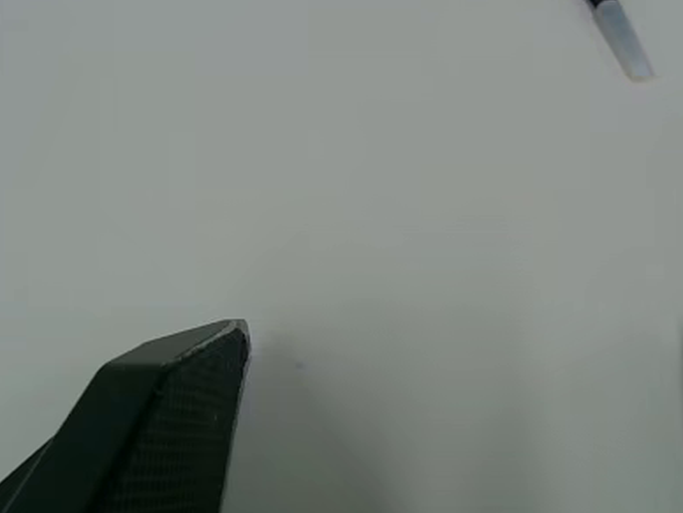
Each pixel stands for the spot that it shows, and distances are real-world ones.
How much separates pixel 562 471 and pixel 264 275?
5.7 cm

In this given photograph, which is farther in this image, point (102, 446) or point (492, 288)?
point (492, 288)

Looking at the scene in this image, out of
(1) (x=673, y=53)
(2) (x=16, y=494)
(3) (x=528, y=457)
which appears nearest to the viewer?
(2) (x=16, y=494)

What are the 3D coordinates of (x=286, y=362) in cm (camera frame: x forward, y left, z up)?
(10.8, 0.8, -1.6)

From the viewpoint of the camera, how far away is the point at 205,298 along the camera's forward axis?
0.12 metres

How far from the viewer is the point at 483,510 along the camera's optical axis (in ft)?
0.30

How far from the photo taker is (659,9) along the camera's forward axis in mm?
164

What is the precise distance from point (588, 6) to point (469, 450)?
0.397ft

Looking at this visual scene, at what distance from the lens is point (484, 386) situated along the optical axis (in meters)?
0.10

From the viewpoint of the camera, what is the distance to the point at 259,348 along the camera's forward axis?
0.11m

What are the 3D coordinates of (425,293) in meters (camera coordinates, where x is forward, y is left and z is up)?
(0.114, -0.014, -0.006)

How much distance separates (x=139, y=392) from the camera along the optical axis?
72 millimetres

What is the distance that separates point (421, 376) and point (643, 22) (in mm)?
111

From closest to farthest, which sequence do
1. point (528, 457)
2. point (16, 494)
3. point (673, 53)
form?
point (16, 494) → point (528, 457) → point (673, 53)

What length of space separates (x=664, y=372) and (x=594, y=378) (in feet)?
0.04

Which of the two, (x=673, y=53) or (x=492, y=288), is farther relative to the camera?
(x=673, y=53)

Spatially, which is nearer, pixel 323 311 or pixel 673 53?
pixel 323 311

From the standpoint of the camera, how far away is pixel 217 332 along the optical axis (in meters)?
0.10

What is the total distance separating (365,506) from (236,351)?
0.03 m

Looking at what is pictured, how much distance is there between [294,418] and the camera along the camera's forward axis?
0.10 m

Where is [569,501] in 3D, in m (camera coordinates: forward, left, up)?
(0.091, -0.031, -0.034)

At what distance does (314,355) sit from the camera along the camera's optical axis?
108mm

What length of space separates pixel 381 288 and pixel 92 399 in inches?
2.17
